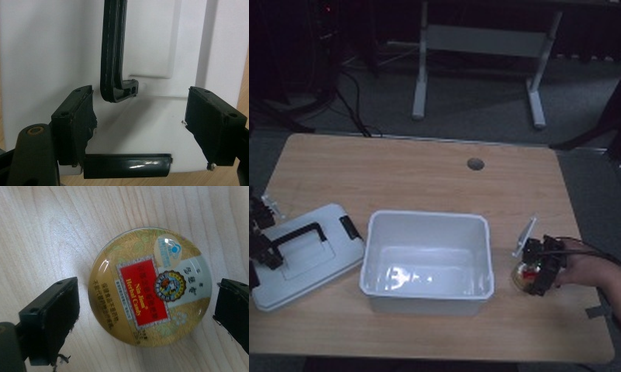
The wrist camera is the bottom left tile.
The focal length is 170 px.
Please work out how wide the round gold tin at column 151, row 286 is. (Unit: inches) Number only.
2.7

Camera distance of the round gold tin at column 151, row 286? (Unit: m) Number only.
0.095

